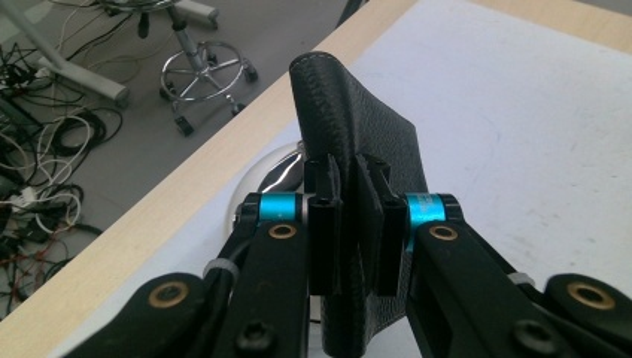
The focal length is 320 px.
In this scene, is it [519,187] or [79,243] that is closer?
[519,187]

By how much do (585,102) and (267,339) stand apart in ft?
1.50

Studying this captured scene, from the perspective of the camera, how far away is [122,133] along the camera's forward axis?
1.23 m

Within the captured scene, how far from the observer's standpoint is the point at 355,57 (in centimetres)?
44.1

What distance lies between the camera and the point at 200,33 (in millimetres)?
1480

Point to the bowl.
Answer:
(275, 170)

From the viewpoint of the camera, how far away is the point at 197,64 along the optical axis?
3.879 ft

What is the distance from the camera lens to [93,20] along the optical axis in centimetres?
162.6

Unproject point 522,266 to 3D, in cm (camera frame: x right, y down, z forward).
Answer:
(17.9, 7.6, 27.8)

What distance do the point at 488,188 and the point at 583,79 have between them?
204 millimetres

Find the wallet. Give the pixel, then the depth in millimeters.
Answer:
(356, 140), 114 millimeters

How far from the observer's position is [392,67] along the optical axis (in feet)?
1.35

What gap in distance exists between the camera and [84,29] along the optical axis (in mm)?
1593

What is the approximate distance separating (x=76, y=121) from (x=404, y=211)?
1.55 meters

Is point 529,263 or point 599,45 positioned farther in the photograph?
point 599,45

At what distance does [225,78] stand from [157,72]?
0.34m

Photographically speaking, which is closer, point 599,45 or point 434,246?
point 434,246

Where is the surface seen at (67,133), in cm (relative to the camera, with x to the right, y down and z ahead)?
(-97.2, -17.8, 125.5)

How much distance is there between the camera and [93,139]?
1.23 m
